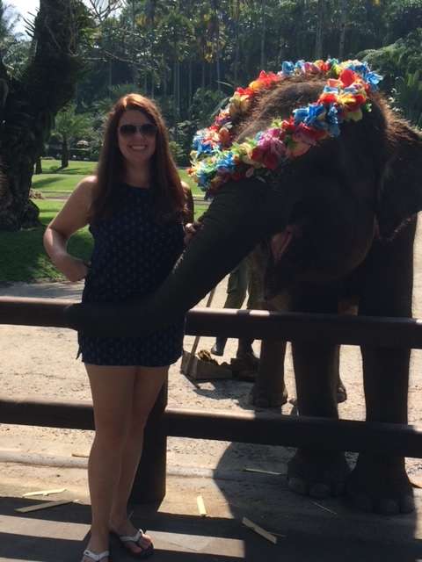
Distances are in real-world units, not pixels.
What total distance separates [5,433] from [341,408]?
2.45 meters

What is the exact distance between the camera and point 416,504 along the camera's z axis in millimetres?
4074

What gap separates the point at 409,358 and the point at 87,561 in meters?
1.89

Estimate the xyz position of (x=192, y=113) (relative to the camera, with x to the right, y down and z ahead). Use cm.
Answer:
(-142, -1322, 6331)

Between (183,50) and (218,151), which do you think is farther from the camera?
(183,50)

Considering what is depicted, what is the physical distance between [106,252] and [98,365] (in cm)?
46

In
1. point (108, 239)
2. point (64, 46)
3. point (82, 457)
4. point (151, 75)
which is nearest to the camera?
point (108, 239)

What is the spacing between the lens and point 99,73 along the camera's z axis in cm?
7694

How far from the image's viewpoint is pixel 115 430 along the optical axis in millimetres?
3295

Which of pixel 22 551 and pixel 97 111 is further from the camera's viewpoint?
pixel 97 111

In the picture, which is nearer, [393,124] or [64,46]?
[393,124]

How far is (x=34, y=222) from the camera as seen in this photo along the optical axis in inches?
619

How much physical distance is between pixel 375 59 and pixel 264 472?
159 feet

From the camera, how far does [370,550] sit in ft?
11.7

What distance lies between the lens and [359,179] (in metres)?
3.78

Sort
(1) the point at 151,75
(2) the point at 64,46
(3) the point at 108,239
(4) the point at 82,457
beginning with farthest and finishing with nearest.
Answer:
(1) the point at 151,75 > (2) the point at 64,46 > (4) the point at 82,457 > (3) the point at 108,239

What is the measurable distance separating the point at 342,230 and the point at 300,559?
148 cm

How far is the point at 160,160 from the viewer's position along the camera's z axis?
3.27m

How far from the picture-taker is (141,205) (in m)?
3.26

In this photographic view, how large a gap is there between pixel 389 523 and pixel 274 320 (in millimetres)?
1133

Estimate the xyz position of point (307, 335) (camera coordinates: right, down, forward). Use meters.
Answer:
(0.44, 0.25, 3.65)

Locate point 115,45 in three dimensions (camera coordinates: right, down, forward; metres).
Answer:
(-8.06, -19.95, 67.81)

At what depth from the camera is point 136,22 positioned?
231 ft
